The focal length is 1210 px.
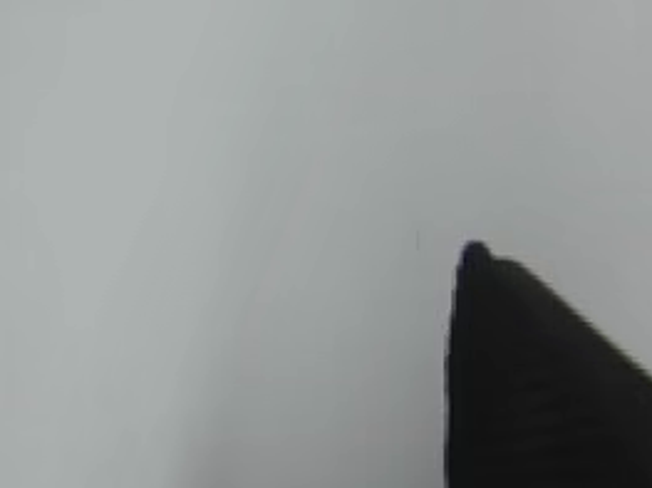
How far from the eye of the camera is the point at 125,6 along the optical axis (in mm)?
388

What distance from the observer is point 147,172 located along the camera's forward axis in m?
0.362

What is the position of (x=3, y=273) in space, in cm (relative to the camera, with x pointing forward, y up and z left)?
(34.4, -0.9, 9.2)

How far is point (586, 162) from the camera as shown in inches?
14.70

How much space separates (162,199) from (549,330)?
0.863ft

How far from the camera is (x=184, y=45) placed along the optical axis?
1.256 ft

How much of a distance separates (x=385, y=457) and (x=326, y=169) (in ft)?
0.283

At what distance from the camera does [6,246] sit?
348 mm

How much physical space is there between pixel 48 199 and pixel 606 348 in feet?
0.897

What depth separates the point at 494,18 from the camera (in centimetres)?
39.5

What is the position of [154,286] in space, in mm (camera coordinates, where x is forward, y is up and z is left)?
(346, -12, 48)

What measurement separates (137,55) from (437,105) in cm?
9.6

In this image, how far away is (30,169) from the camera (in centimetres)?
36.0

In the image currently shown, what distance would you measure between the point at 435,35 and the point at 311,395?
0.126 meters

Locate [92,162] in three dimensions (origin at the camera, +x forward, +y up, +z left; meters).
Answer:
(0.362, 0.024, 0.070)

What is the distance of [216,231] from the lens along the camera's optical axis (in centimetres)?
35.5

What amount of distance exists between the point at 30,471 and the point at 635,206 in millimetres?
187

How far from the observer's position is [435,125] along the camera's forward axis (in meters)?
0.376
